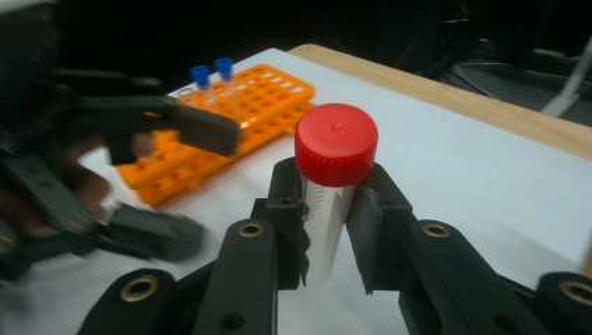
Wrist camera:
Which one's further back, the red cap at pixel (x=335, y=143) or the spot at (x=585, y=123)? The spot at (x=585, y=123).
How far off is the spot at (x=344, y=92) from whoever took this picture? 0.459 m.
Is it more than 0.6 m from the camera to the spot at (x=420, y=166)? Reply YES or NO. NO.
Where along the depth axis is the spot at (x=83, y=296), counting from the camera? 0.257 m.
Give the range difference of the spot at (x=180, y=112) relative to the spot at (x=299, y=236). 0.102 m.
How far would I have to move to get from the red cap at pixel (x=335, y=143) to the spot at (x=420, y=166) in a straight line? 0.282 m.
